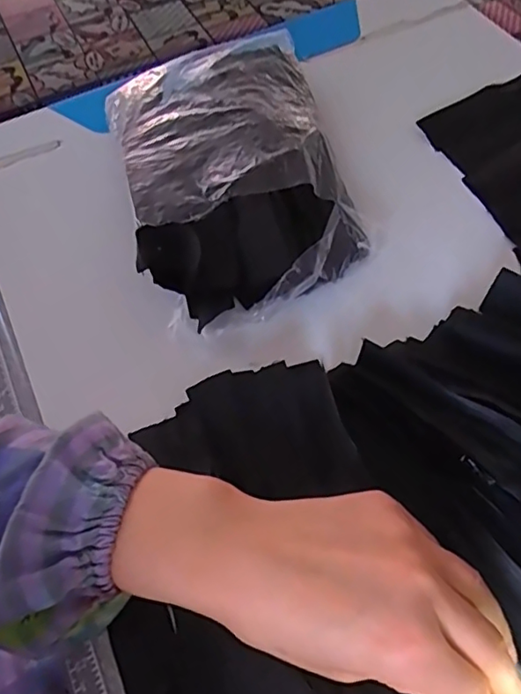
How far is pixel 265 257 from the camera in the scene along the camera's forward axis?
0.386 meters

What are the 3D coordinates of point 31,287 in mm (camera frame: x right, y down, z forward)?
(-223, -58, 558)

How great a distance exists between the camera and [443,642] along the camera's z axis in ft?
0.744

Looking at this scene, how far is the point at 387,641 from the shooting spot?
221mm

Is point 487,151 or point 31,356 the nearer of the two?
point 487,151

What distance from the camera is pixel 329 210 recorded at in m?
0.398

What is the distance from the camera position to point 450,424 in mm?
328

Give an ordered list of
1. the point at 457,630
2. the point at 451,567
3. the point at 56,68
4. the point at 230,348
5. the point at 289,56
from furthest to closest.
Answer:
the point at 56,68
the point at 289,56
the point at 230,348
the point at 451,567
the point at 457,630

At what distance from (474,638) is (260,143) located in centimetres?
32.7

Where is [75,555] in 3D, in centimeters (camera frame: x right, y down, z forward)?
(-8.2, 9.2, 25.5)

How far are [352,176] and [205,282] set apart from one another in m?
0.137

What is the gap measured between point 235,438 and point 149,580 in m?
0.091

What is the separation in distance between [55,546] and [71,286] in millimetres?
365

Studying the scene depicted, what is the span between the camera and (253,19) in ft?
1.976

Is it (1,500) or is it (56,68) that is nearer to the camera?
(1,500)

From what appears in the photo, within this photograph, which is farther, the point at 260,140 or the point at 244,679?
the point at 260,140

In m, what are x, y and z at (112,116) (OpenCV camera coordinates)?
(-0.125, -0.193, 0.484)

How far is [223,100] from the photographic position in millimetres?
445

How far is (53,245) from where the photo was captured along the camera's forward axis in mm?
541

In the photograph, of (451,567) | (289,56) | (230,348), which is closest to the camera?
(451,567)

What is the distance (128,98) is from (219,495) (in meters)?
0.360

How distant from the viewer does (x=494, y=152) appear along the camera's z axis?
18.03 inches

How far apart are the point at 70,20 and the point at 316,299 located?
18.47 inches
